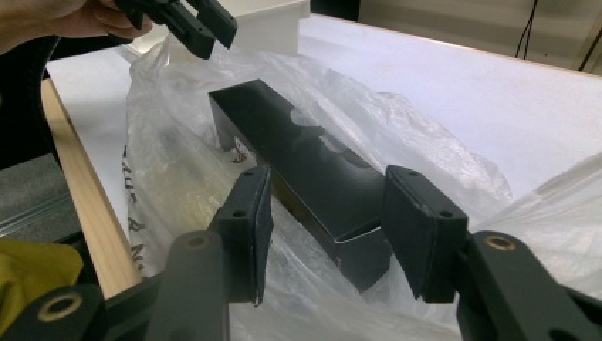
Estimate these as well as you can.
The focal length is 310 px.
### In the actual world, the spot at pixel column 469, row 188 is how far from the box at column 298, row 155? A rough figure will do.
Best guess: 14 cm.

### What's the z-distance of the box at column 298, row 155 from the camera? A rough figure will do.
I'd estimate 18 cm.

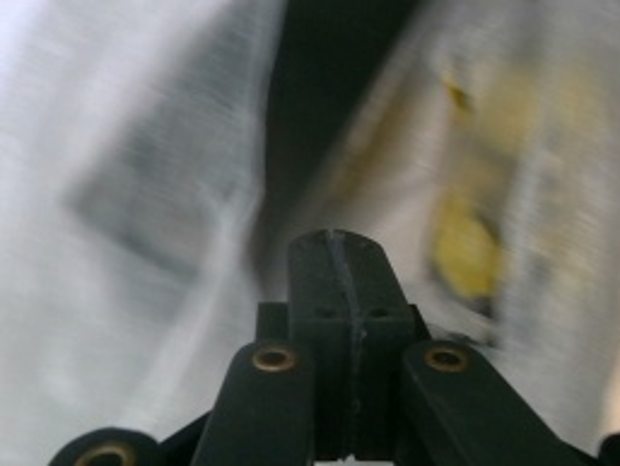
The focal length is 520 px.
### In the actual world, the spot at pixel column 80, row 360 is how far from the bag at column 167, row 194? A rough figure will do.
Best guess: 6 cm.

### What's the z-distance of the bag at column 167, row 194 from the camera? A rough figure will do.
I'd estimate 18 cm.

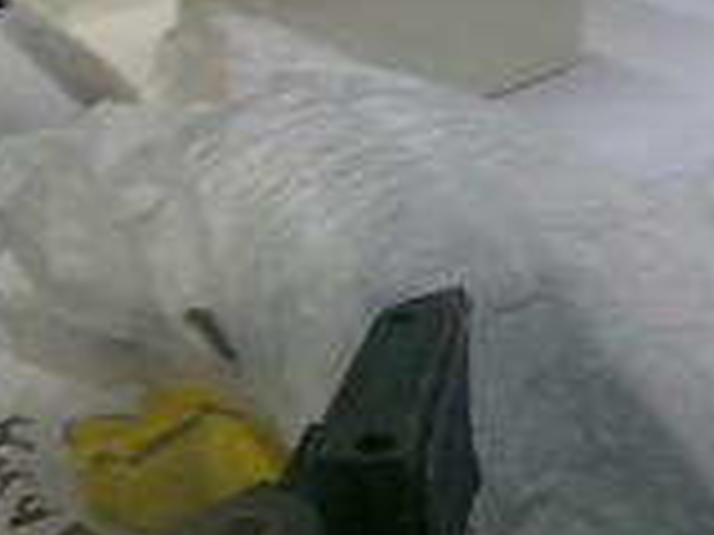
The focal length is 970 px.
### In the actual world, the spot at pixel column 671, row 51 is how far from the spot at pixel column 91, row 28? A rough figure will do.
Best guess: 32 cm.

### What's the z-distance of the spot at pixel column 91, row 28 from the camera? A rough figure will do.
I'd estimate 58 cm.

